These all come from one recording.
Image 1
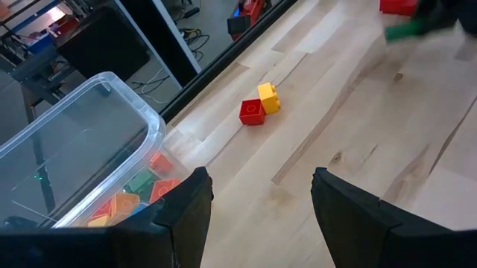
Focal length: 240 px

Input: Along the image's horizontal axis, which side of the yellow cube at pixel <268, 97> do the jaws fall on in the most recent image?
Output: left
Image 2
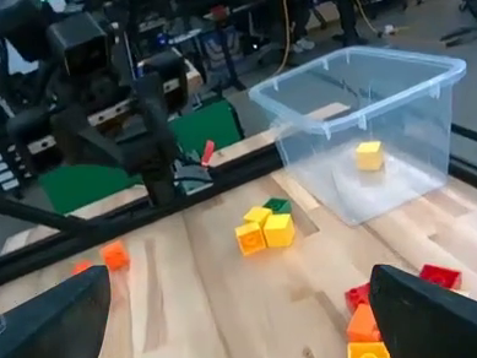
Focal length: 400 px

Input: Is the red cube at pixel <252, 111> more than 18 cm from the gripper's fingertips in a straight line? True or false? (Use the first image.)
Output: true
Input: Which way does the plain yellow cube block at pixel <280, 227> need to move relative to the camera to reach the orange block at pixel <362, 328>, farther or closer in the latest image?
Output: closer
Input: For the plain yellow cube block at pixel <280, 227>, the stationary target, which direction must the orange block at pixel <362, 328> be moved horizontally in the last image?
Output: left
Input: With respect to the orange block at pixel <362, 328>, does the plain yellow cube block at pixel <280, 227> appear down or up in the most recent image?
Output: up
